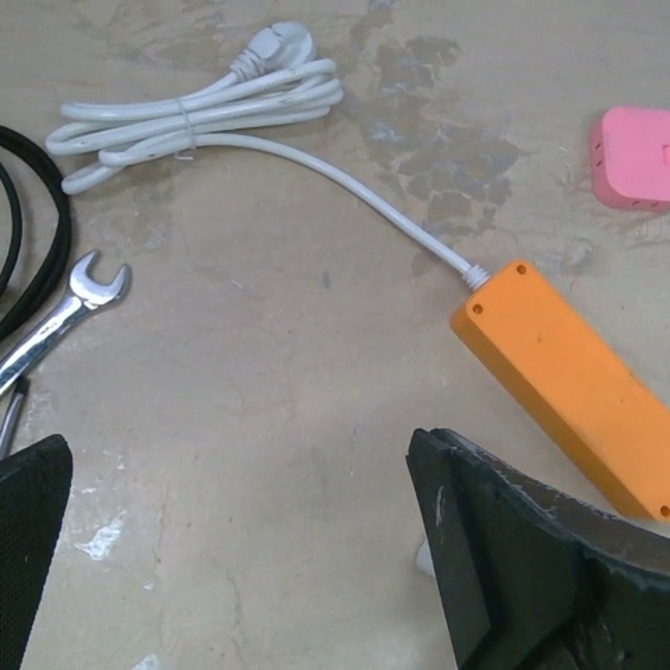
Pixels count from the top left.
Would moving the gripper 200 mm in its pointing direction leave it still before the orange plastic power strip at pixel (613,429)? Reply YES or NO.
NO

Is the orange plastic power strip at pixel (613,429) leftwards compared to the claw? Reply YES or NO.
NO

